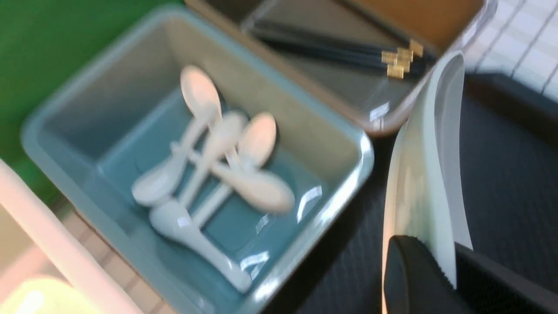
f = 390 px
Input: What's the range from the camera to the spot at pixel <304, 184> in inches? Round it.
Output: 18 inches
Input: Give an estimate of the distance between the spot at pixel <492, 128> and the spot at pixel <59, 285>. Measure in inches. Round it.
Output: 20 inches
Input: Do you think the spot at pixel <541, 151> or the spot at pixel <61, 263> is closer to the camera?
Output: the spot at pixel <61, 263>
